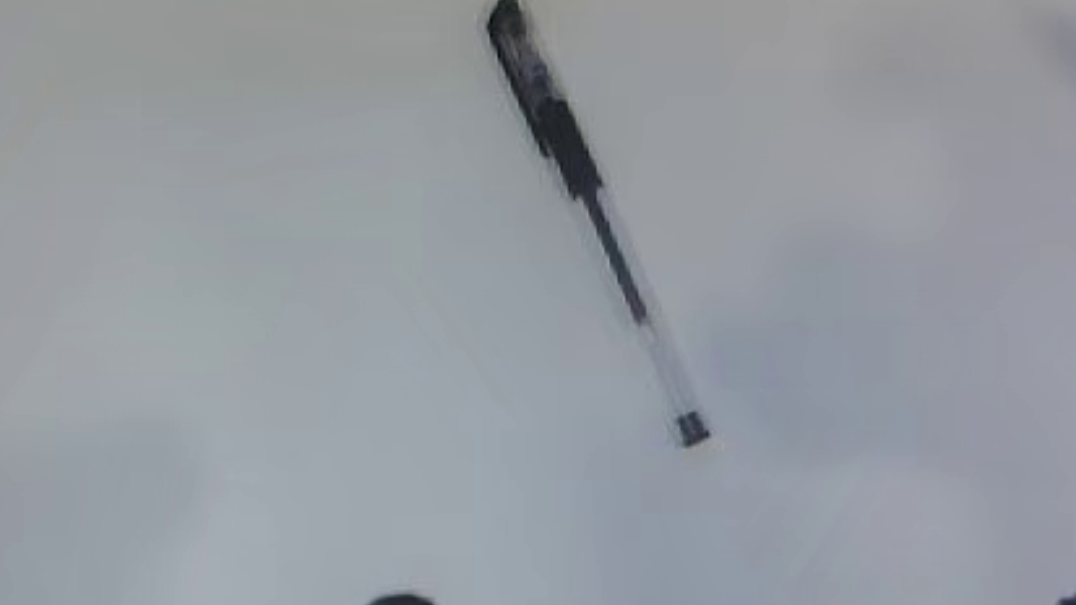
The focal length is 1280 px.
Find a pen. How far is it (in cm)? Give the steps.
Location: (553, 126)
Opposite edges: (497, 7), (701, 441)
Apparent span = √((701 - 497)² + (441 - 7)²) = 480 px
Physical span ≈ 14.8 cm
Depth = focal length · physical span / apparent span = 1280 · 14.8 / 480 = 39.5 cm
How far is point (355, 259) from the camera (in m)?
0.374
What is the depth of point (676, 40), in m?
0.407
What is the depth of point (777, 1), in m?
0.416
